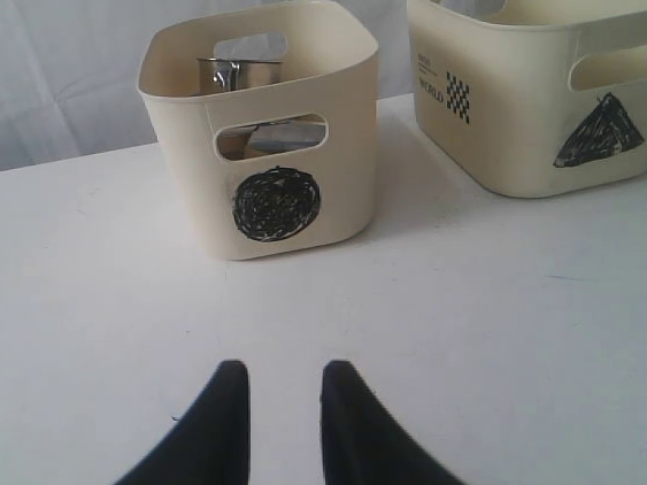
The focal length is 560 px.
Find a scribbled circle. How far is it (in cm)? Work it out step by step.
Position in the image: (277, 200)
Edge pixels: (235, 219), (318, 189)
Apparent size = sqrt((318 - 235)^2 + (219 - 189)^2) = 88 px
Physical size: about 7.2 cm
Depth = focal length * physical size / apparent size = 560 * 7.2 / 88 = 45.8 cm
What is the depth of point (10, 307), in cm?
48.8
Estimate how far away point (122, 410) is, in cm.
37.0
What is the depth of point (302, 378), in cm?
37.1
